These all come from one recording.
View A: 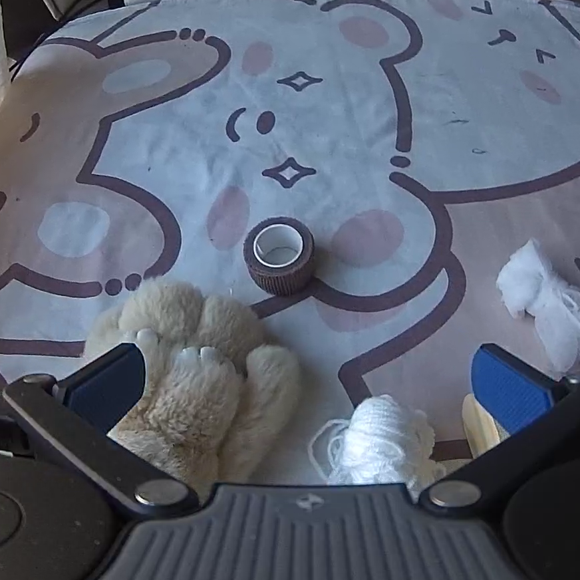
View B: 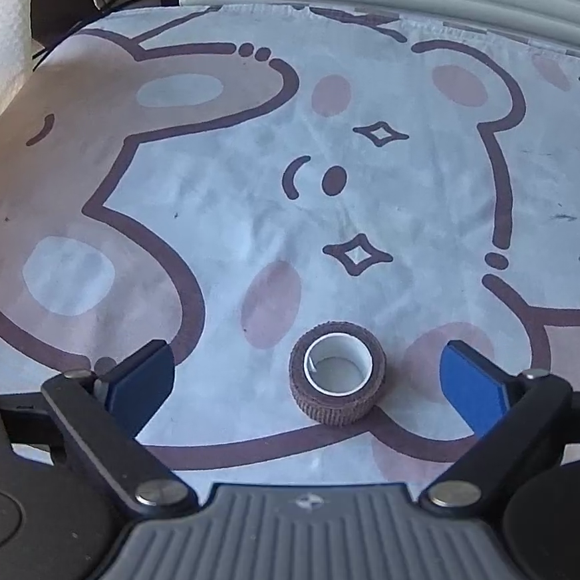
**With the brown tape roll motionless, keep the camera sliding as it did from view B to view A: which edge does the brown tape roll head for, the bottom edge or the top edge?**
The top edge

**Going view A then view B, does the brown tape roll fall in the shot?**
Yes

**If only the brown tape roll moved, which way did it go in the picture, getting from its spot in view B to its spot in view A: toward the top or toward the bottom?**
Toward the top

